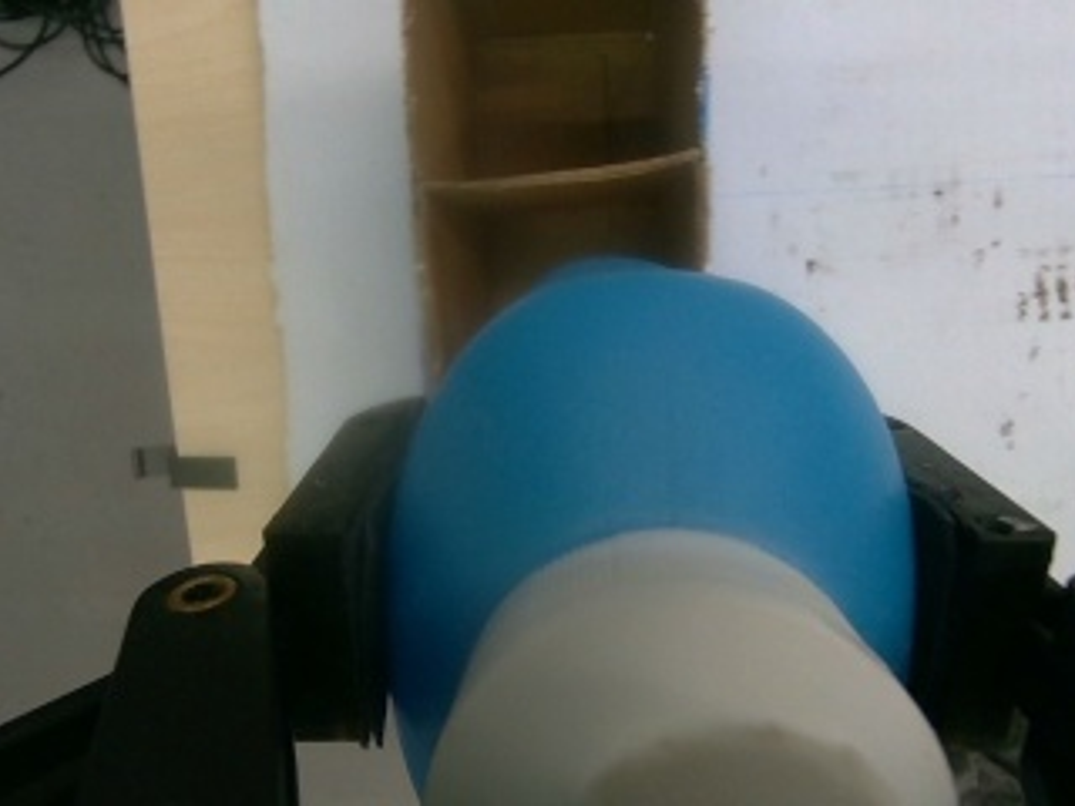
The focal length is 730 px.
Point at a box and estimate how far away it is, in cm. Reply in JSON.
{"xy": [552, 82], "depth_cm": 39.2}
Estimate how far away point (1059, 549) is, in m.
0.417
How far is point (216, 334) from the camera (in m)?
0.446
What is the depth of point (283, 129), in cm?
41.5
